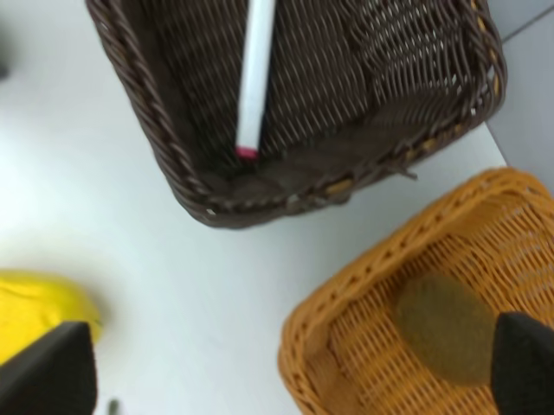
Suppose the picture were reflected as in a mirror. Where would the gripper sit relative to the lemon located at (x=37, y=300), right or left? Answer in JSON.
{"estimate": "left"}
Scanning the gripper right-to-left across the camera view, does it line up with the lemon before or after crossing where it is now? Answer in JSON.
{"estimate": "after"}
